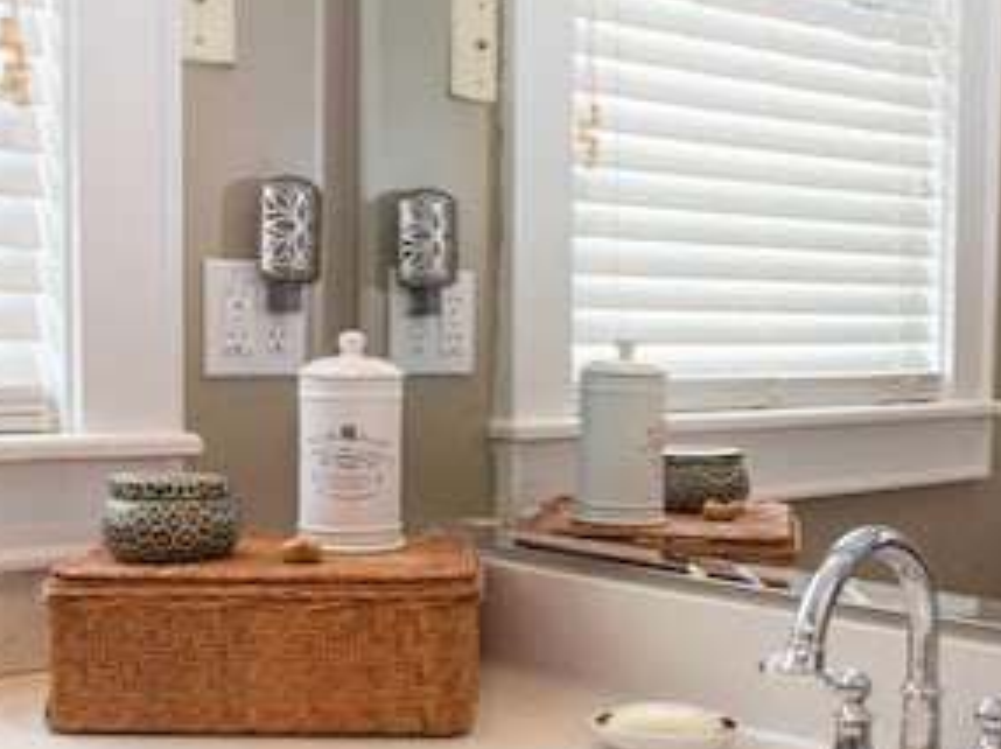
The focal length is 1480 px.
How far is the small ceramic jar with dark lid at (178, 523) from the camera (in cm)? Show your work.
Edges: (100, 517), (239, 517)
Actual size ≈ 11.1 cm
Size in pixels = 239 − 100 = 139 px
Distance = focal length × actual size ÷ size in pixels = 1480 × 11.1 ÷ 139 = 118.2 cm
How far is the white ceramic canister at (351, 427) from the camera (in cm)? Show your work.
Edges: (351, 330), (351, 551)
Actual size ≈ 18.7 cm
Size in pixels = 551 − 330 = 221 px
Distance = focal length × actual size ÷ size in pixels = 1480 × 18.7 ÷ 221 = 125.2 cm
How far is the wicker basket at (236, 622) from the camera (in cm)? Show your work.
Edges: (47, 635), (481, 635)
Actual size ≈ 33.2 cm
Size in pixels = 481 − 47 = 434 px
Distance = focal length × actual size ÷ size in pixels = 1480 × 33.2 ÷ 434 = 113.2 cm
